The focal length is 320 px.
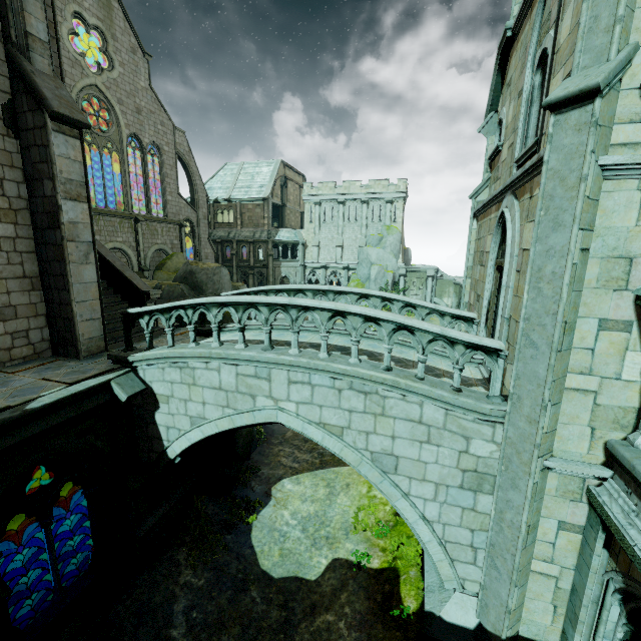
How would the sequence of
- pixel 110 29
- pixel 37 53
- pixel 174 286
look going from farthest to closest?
pixel 110 29
pixel 174 286
pixel 37 53

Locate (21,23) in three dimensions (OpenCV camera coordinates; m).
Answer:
(-6.88, -6.84, 7.38)

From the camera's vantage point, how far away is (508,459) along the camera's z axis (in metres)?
5.59

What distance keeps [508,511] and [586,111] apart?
6299mm

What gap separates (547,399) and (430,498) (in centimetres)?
321

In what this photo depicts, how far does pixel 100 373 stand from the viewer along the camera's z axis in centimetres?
770

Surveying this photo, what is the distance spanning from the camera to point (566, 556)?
577cm

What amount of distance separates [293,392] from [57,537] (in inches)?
1089

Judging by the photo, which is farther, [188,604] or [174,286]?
[174,286]

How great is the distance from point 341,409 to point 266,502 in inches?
291

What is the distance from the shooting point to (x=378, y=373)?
20.7ft

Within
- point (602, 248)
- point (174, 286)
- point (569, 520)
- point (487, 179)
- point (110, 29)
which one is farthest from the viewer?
point (110, 29)

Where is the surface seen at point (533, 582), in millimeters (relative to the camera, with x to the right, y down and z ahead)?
(4010, 4935, 6039)

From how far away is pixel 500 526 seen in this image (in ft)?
19.1

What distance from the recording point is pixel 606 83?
13.2 feet

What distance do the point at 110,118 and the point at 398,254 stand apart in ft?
107

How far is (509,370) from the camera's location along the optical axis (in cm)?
632

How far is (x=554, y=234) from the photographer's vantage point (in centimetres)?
469

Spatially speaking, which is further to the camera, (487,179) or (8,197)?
(487,179)

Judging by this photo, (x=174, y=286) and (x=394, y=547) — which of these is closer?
(x=394, y=547)

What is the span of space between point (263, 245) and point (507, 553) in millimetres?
42111

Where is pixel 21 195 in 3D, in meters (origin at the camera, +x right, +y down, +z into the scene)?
(-7.47, -3.12, 8.01)

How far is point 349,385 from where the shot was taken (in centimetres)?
666
